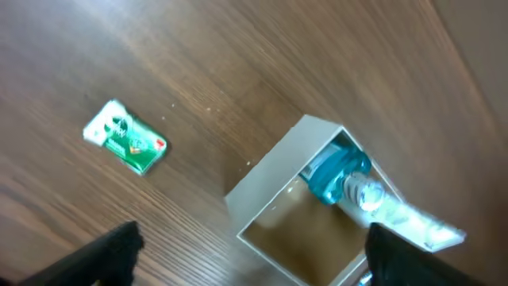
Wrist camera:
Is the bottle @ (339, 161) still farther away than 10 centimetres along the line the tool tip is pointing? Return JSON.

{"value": true}

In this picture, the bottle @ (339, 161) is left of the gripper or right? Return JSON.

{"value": "right"}

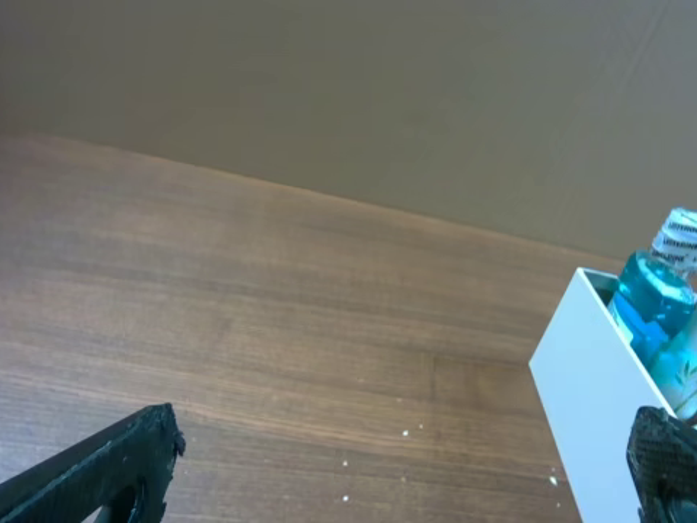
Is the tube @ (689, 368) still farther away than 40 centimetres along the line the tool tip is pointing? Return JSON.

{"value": false}

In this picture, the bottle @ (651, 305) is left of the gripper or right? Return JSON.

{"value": "right"}

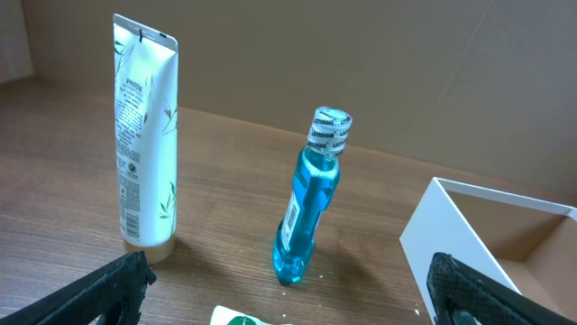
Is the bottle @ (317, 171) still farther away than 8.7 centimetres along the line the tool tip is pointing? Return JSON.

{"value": true}

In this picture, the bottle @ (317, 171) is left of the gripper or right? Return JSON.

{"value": "right"}

